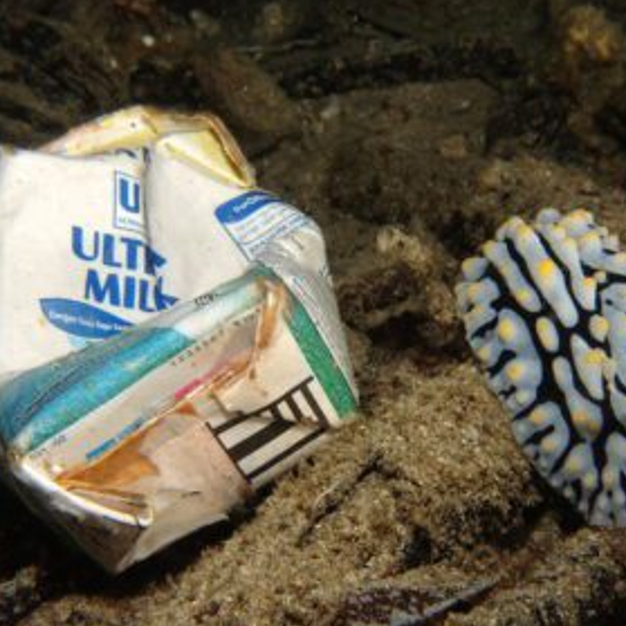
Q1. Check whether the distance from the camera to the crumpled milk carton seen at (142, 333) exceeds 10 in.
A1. no

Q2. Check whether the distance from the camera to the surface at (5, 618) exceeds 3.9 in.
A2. yes

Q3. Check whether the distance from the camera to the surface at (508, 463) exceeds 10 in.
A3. no

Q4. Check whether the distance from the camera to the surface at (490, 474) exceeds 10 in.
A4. no

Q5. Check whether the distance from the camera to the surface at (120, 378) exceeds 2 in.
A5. yes

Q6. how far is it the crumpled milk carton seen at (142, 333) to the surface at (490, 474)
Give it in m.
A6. 0.064 m

